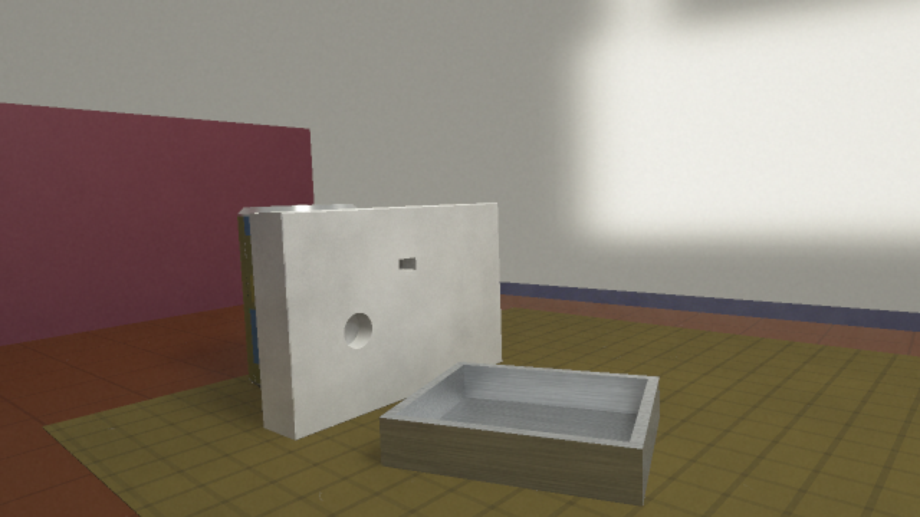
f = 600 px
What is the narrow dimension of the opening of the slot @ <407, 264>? 0.7cm
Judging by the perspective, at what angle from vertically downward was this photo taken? 84°
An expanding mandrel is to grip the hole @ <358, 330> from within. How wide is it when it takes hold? 1.9cm
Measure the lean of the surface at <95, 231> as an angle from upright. 0°
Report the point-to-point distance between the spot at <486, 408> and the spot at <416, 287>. 7.8cm
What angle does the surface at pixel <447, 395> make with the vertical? 0°
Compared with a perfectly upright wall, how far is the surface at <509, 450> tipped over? 0°
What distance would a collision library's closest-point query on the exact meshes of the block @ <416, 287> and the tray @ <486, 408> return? 2.5cm
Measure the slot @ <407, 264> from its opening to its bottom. 1.1cm
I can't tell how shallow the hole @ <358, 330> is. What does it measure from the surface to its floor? 1.1cm
